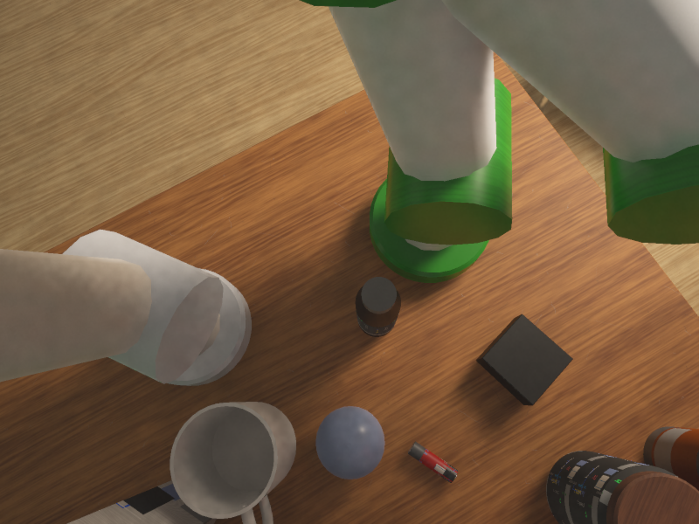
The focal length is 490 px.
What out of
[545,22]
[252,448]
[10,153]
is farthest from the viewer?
[10,153]

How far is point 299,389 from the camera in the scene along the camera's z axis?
525 mm

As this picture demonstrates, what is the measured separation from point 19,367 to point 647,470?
1.418 feet

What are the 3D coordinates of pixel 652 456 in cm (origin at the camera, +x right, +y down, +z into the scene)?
(29.5, 18.9, 47.9)

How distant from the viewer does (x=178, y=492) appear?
1.316 feet

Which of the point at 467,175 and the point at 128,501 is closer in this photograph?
the point at 467,175

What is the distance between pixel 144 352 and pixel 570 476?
1.246ft

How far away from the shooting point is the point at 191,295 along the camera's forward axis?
37.3 centimetres

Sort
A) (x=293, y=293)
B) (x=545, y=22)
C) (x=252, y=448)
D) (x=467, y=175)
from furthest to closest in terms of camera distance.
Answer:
(x=293, y=293), (x=252, y=448), (x=467, y=175), (x=545, y=22)

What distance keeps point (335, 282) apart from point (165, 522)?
0.913 ft

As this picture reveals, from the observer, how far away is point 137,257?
38.4 cm

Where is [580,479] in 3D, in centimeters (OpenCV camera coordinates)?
(19.8, 18.7, 42.2)

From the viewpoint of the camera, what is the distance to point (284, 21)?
1692 mm

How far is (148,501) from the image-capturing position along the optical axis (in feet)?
1.363

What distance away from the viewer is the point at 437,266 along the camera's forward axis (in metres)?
0.519

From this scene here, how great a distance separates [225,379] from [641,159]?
43.2 cm

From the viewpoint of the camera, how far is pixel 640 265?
1.793 feet

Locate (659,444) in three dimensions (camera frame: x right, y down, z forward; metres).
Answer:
(0.298, 0.175, 0.474)

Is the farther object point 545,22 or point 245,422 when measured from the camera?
point 245,422

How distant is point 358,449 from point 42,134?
1651mm

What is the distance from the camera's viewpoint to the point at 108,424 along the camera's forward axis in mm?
522

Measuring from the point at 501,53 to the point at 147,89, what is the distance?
1665mm
